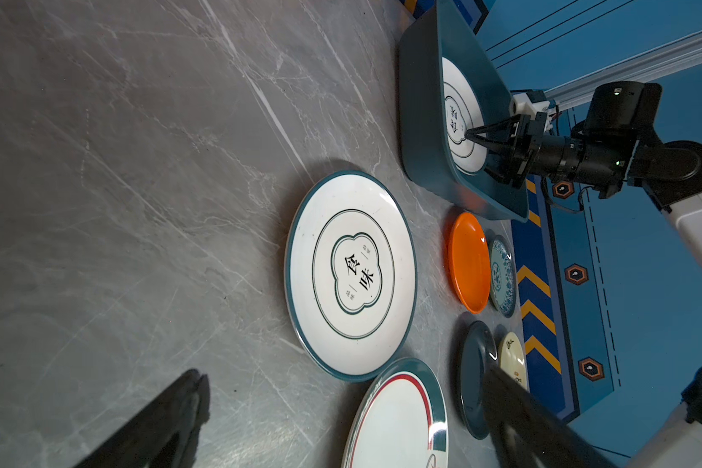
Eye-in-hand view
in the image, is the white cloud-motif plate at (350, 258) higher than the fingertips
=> Yes.
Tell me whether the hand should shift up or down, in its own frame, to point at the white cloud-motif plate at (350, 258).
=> You'd move down.
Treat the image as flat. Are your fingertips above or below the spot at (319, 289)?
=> The fingertips appear below the spot at (319, 289) in the image.
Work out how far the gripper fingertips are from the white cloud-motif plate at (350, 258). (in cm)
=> I'd put it at 18.8 centimetres.
